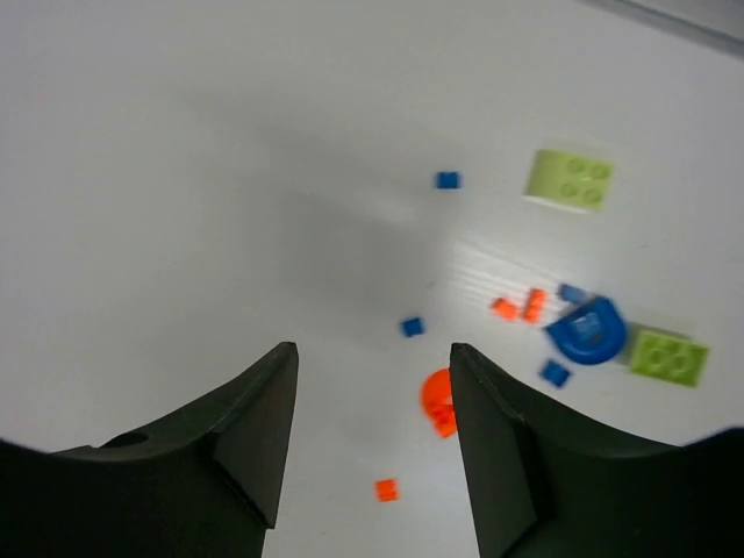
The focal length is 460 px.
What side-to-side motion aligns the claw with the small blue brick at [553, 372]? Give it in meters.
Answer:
0.131 m to the right
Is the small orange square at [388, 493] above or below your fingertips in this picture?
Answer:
below
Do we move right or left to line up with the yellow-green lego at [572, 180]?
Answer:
right
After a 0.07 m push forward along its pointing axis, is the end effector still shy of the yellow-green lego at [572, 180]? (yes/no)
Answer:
yes
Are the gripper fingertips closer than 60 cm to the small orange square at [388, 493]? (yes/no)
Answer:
yes
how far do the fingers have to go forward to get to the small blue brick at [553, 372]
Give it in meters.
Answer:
approx. 0.088 m
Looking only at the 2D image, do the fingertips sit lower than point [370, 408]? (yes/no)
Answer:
no
